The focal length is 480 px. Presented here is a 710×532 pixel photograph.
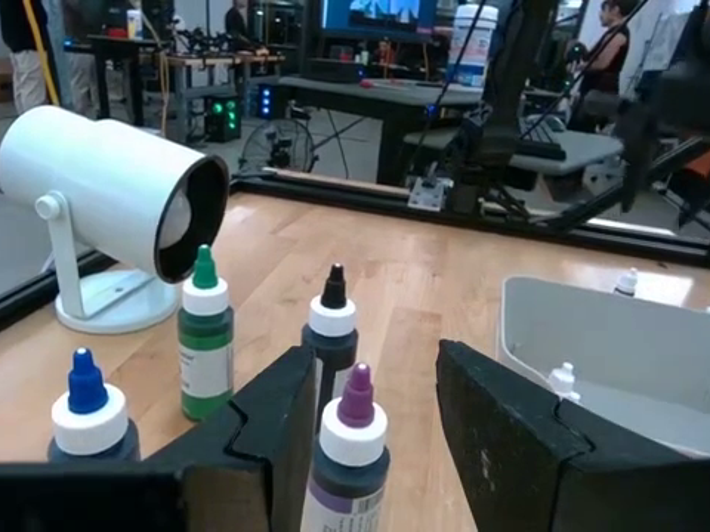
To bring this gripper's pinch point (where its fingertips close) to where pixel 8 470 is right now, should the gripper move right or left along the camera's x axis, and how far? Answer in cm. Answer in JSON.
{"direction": "left", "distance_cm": 2.9}

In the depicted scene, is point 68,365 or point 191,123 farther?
point 191,123

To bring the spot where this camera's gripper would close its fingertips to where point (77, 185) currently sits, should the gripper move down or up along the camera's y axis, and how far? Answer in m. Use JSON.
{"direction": "up", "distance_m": 0.079}

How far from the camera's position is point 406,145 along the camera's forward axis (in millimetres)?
1233

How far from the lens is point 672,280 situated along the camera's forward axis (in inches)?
25.15

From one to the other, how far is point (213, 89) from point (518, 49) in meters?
3.034

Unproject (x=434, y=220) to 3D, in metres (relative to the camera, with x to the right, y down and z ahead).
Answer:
(0.120, -0.069, 0.746)

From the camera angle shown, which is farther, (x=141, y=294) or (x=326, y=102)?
(x=326, y=102)

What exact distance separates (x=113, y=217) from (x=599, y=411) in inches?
15.12

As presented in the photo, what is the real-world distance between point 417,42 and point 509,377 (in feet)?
5.626

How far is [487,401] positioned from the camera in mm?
80

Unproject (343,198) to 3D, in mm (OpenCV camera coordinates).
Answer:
(-19, -106, 760)

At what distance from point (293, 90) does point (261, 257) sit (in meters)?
0.962

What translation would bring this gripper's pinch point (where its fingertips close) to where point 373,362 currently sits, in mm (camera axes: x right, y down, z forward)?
(11, 59, 284)

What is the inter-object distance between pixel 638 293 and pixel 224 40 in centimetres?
331.0

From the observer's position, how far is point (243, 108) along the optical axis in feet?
11.633

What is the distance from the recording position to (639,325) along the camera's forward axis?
0.375 meters

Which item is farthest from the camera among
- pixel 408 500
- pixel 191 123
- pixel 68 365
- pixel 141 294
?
pixel 191 123

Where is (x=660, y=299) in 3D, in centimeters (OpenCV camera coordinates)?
(35.8, 3.9, 57.9)

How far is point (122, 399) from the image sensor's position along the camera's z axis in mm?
191

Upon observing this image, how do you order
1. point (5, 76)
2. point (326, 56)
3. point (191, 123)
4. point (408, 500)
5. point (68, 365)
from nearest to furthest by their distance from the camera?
point (408, 500), point (68, 365), point (326, 56), point (191, 123), point (5, 76)

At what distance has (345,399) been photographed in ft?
0.618

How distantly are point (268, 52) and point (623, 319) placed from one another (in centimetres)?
349.2

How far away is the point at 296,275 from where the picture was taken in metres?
0.526

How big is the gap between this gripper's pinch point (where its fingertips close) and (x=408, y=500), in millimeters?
202

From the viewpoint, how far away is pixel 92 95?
3.143 metres

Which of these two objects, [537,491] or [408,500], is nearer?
[537,491]
